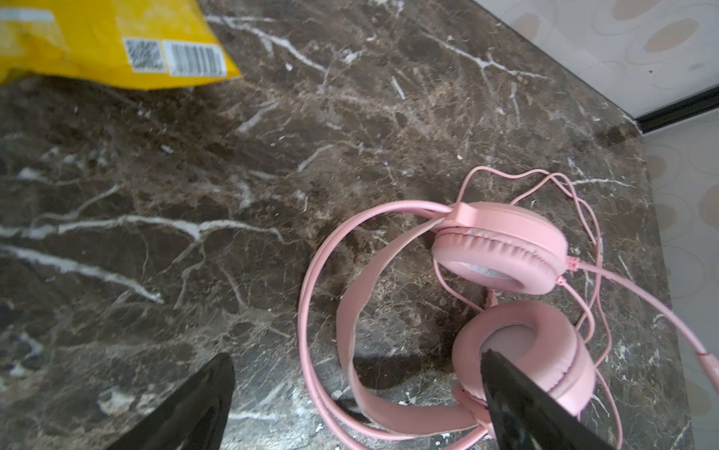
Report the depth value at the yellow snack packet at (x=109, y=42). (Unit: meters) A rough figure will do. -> 0.13 m
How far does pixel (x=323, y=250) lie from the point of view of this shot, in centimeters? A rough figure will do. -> 20 cm
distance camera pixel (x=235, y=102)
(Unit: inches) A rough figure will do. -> 8 in
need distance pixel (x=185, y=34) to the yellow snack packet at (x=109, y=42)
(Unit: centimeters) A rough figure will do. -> 4 cm
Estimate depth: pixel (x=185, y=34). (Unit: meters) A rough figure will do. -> 0.15 m
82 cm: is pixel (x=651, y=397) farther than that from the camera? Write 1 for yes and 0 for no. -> 0
